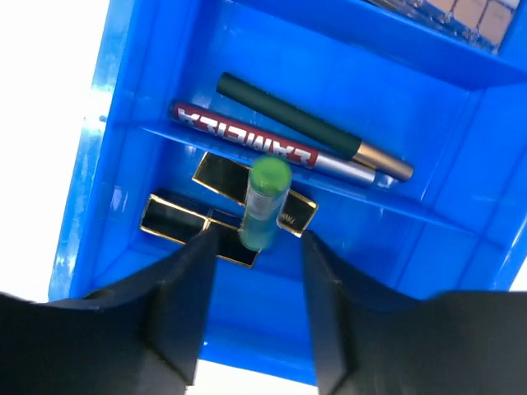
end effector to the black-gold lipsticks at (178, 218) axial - 32 mm
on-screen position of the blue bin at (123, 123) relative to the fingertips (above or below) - above
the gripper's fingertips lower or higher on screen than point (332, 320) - higher
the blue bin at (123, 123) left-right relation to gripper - left
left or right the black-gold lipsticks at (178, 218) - left
